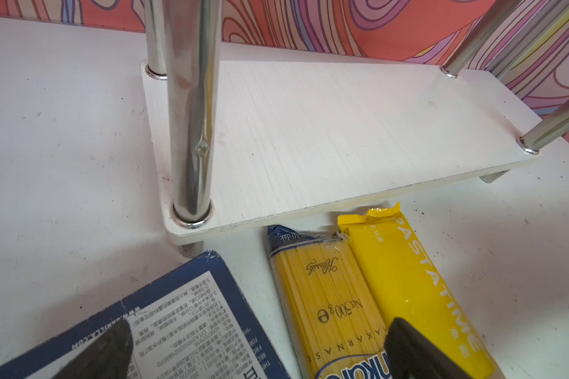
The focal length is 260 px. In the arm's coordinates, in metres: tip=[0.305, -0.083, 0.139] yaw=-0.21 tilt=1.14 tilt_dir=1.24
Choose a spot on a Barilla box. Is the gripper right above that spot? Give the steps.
Barilla box: pixel (208, 373)
Where the gripper would land: (231, 357)
Gap right in the picture: about -0.012 m
Gap up in the picture: about -0.008 m
Picture right, in the arm's axes = (cos(yaw), sin(yaw)) = (cos(-0.21), sin(-0.21)) = (0.978, -0.208)
Picture up, in the arm's axes = (-sin(yaw), cos(yaw)) = (0.208, 0.978)
Move = gap right * picture right + gap up * picture up = -0.012 * (0.978, -0.208) + (-0.008) * (0.208, 0.978) = (-0.013, -0.005) m
Goal = tip + move = (0.305, -0.083) + (-0.013, -0.005) = (0.292, -0.088) m
Length of the move = sqrt((-0.013)^2 + (-0.005)^2) = 0.014 m
Lined up (within 0.02 m)? 0.014 < 0.02, so yes
